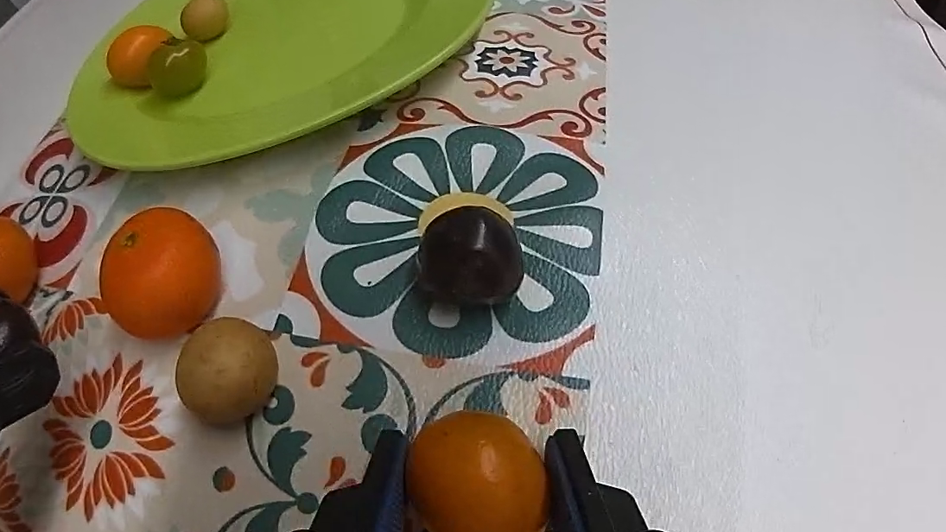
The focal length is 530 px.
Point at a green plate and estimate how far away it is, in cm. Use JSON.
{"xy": [304, 55], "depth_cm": 21.2}
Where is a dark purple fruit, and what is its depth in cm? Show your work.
Pixel: (467, 255)
Edge pixels: (417, 255), (521, 255)
Apparent size = 521 - 417 = 104 px
Real size ≈ 2.7 cm
Depth = focal length * real size / apparent size = 530 * 2.7 / 104 = 13.8 cm
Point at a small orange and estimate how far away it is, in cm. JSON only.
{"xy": [477, 477], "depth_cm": 10.2}
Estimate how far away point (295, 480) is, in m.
0.13
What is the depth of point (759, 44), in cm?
22.6
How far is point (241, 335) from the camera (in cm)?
12.4
